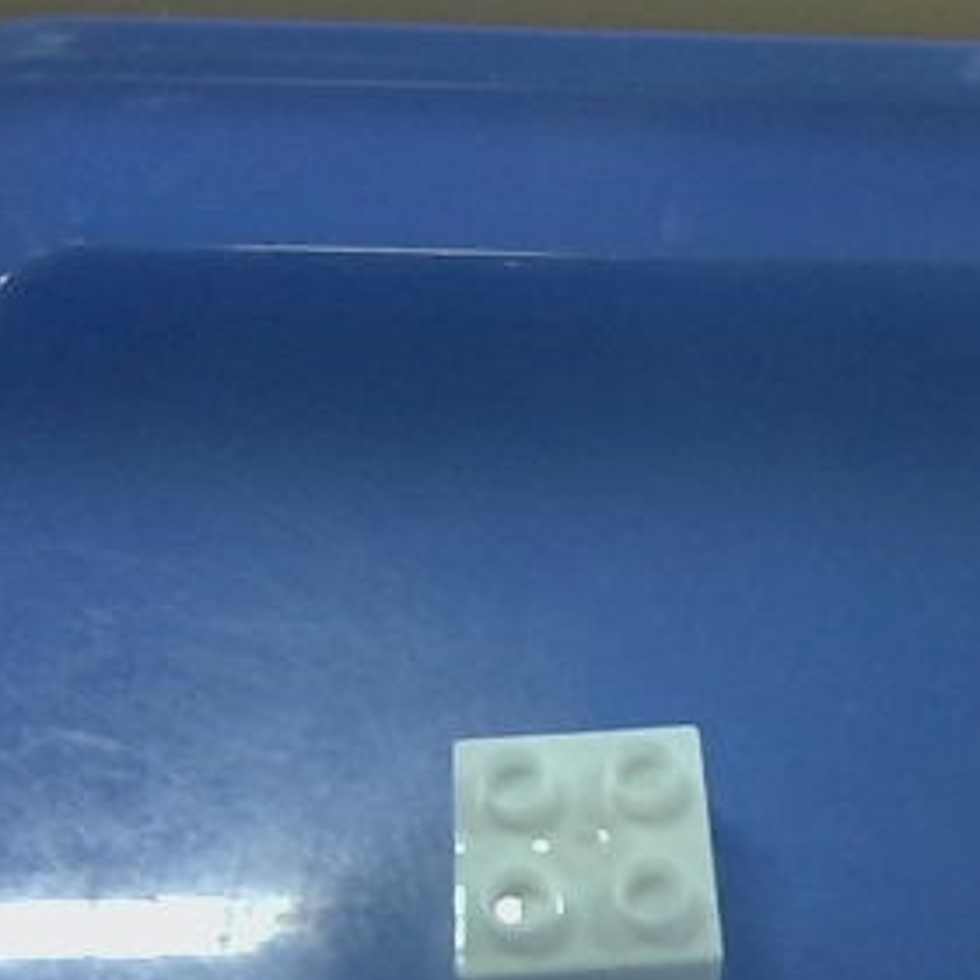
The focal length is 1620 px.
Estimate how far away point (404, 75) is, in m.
0.260
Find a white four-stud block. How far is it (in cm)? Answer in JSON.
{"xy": [579, 831], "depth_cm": 20.1}
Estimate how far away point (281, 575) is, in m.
0.243
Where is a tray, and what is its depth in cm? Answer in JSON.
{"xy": [204, 421], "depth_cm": 25.8}
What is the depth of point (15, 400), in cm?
25.8
